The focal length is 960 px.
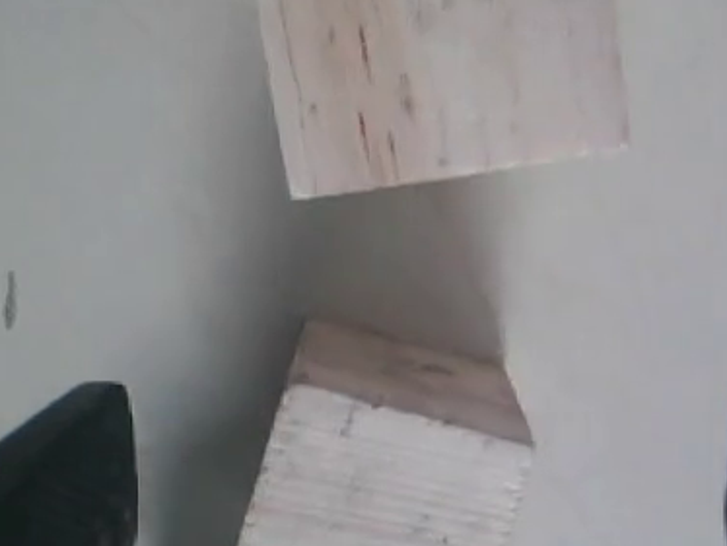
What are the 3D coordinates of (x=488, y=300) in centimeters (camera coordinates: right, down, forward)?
(3.0, 0.7, 23.2)

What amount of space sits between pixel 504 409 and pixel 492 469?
1.9cm

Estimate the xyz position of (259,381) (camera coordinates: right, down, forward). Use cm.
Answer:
(-2.5, 2.6, 23.9)

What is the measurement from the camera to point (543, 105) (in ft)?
0.518

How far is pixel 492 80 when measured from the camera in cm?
15.7

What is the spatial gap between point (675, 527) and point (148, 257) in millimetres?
147

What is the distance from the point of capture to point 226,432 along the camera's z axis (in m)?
0.243

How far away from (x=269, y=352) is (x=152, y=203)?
4.5 cm

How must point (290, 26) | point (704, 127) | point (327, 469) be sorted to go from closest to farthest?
point (290, 26) < point (327, 469) < point (704, 127)

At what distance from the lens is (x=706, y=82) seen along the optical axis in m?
0.217

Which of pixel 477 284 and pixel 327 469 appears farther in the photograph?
pixel 477 284

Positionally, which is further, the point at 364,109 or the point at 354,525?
the point at 354,525

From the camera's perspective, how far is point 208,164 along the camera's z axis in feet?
0.744

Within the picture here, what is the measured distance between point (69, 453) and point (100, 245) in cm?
13.5

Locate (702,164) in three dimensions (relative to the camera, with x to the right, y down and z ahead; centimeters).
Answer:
(8.1, -2.6, 22.2)

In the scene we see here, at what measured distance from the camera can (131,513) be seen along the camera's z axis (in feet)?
0.407

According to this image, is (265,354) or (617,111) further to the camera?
(265,354)

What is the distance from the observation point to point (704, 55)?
216 mm

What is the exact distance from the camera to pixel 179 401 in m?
0.241

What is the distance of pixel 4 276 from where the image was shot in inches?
9.27

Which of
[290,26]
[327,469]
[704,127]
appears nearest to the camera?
[290,26]

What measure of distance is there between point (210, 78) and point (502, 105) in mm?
88

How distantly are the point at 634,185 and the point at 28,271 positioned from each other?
0.145 m
